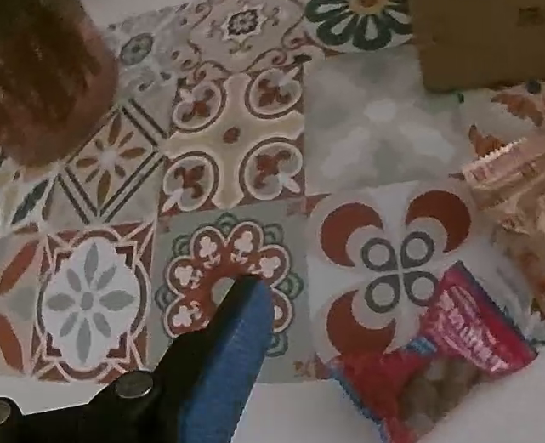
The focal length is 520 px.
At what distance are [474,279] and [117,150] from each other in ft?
0.822

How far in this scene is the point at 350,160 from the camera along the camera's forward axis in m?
0.292

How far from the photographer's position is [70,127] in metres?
0.360

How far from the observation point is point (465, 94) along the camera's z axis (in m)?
0.287

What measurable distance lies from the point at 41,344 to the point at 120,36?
254mm

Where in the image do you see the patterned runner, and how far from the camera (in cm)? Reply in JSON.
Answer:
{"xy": [237, 133], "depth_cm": 32.6}

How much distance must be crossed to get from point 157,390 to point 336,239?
196mm

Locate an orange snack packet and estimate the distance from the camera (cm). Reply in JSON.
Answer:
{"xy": [543, 201], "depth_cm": 21.2}

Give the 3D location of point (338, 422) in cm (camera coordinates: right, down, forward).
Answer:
(2.7, 9.5, 23.4)

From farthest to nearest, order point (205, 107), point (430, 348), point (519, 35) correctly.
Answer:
point (205, 107)
point (519, 35)
point (430, 348)

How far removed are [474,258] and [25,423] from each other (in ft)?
0.715

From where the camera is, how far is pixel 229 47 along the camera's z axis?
364 millimetres

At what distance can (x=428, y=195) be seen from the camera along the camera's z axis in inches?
10.55

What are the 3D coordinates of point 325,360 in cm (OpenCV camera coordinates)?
(2.3, 6.8, 25.0)

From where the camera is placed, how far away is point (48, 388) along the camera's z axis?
292 mm

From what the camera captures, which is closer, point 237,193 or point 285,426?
point 285,426

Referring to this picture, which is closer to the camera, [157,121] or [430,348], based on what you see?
[430,348]

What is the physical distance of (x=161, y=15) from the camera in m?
0.408

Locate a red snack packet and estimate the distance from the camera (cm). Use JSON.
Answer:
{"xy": [433, 362], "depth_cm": 20.8}

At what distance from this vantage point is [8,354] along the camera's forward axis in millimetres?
312
